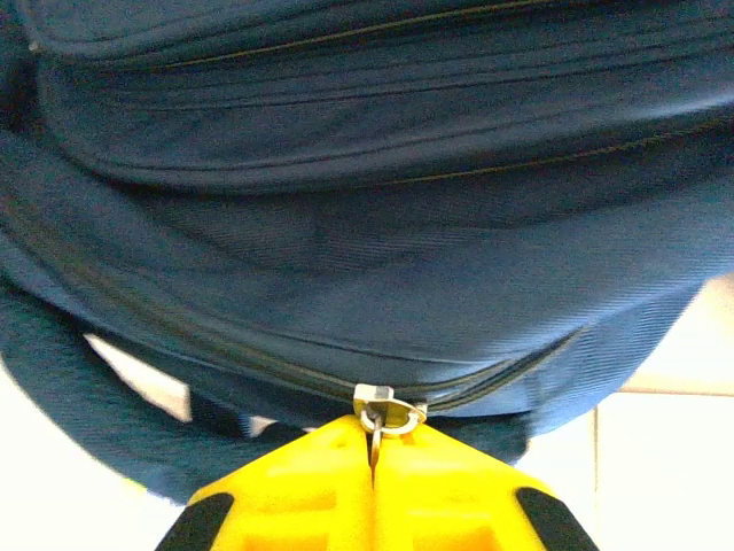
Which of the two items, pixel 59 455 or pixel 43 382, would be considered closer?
pixel 43 382

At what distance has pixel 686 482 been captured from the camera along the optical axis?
206mm

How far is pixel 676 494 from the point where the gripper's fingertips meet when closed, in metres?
0.191

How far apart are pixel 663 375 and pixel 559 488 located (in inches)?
2.89

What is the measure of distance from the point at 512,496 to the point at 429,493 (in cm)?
1.5

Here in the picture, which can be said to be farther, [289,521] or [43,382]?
[43,382]

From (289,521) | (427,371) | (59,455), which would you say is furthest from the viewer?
(59,455)

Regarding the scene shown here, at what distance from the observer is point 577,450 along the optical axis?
20.5cm

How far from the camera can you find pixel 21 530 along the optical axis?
0.597 feet

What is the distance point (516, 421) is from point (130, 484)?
0.162 metres

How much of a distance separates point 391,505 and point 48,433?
191mm

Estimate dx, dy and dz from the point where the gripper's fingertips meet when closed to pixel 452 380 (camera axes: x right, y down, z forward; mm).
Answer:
(17, -12, 4)

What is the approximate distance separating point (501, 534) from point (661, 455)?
20.0cm

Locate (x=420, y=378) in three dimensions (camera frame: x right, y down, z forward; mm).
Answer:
(11, 22, 96)

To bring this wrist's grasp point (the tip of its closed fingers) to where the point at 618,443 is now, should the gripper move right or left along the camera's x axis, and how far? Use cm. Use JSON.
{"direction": "right", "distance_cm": 11.4}

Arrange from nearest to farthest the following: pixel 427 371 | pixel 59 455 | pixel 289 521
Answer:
pixel 289 521, pixel 427 371, pixel 59 455

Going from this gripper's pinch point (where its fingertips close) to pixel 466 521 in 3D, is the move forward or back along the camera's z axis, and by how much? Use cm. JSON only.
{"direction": "back", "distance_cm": 3.5}

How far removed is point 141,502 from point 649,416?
0.230 meters

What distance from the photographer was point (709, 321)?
0.715 ft

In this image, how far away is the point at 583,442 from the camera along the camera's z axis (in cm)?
20.5

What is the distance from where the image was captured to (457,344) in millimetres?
93

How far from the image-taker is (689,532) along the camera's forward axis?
20.3 centimetres

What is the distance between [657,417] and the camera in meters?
0.209

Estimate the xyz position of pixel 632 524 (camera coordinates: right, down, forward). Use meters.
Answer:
(0.120, 0.113, 0.202)

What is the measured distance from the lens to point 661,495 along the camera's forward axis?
0.670 feet

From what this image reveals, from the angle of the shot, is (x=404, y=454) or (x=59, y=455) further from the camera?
(x=59, y=455)

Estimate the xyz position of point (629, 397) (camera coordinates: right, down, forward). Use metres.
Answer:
(0.123, 0.058, 0.210)
